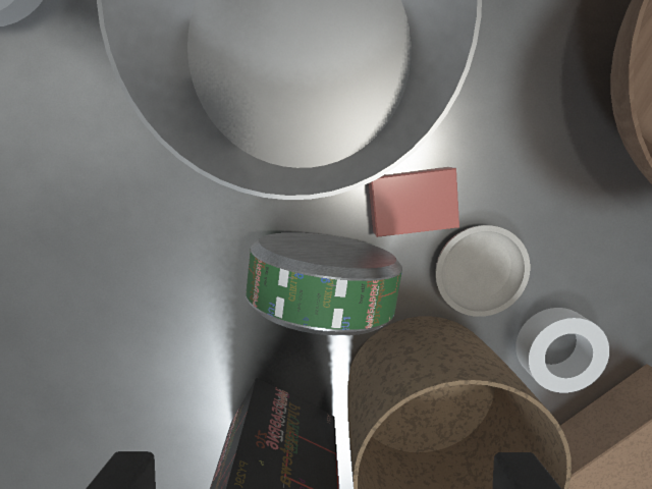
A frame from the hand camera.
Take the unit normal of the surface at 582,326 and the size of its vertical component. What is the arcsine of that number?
about 90°
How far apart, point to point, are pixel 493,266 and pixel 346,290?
about 13 cm
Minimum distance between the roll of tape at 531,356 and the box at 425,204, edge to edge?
about 9 cm
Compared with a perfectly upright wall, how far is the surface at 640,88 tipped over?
about 90°
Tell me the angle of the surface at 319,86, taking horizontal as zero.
about 0°
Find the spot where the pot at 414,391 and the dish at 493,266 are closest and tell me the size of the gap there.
about 1 cm
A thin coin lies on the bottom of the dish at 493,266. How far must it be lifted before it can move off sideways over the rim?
about 1 cm
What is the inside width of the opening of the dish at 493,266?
about 5 cm
